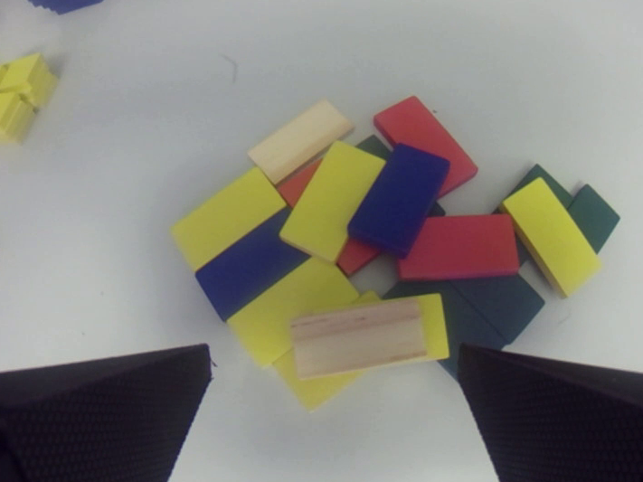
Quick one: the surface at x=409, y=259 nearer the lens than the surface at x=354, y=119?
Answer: yes
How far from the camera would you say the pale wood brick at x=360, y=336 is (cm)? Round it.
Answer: 12
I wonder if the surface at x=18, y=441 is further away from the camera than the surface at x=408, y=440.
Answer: no
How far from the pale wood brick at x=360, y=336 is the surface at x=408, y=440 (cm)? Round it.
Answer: 4
